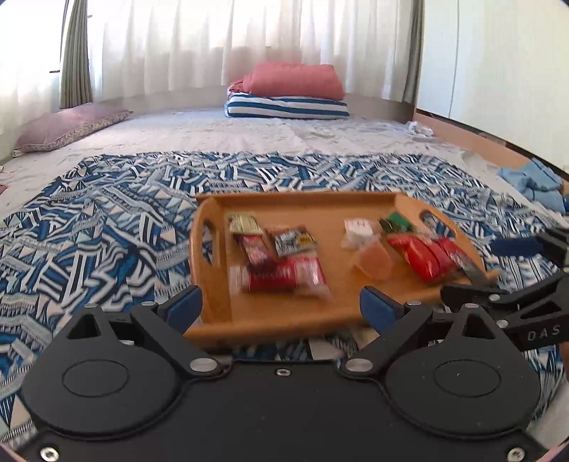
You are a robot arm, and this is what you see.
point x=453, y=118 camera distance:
117cm.
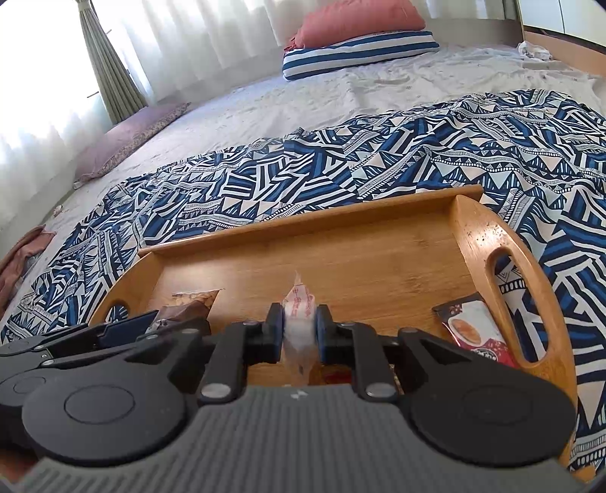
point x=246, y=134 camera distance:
60cm.
